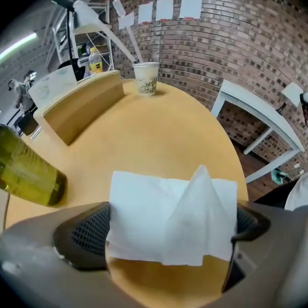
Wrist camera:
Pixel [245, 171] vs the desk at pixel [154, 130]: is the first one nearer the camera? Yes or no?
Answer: no
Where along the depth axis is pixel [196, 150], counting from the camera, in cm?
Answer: 14.0
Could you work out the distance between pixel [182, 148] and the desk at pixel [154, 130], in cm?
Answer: 6.5
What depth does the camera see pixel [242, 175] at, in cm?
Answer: 10.5
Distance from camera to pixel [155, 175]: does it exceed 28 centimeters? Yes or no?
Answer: no
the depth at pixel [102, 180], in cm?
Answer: 12.0
